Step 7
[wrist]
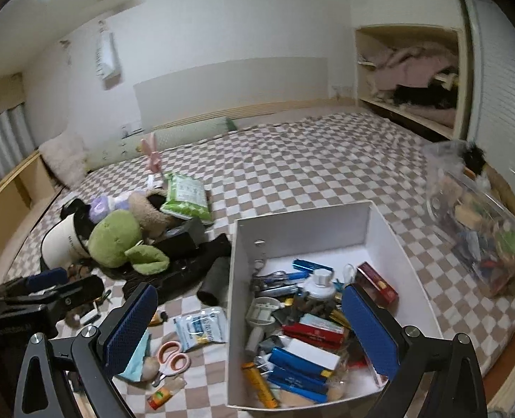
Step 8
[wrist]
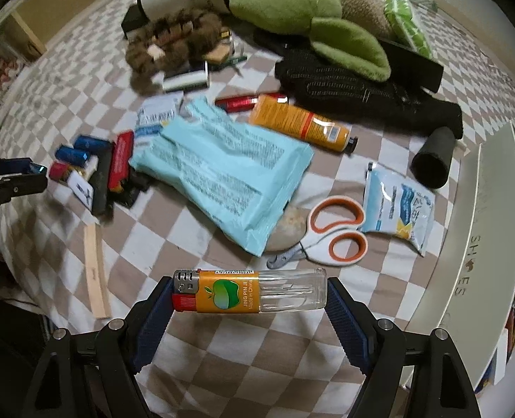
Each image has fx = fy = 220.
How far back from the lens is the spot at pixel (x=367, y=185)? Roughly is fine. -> 20 centimeters.
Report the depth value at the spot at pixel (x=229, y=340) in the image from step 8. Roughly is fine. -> I'd estimate 18 centimeters.
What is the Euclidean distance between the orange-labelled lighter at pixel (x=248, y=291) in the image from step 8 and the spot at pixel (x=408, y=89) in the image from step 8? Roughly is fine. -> Approximately 29 centimeters.
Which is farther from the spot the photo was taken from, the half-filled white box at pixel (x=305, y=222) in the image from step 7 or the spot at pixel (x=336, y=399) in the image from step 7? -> The half-filled white box at pixel (x=305, y=222) in the image from step 7 sits farther back.
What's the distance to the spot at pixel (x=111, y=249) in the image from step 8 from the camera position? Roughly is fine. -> 20 centimeters or so.
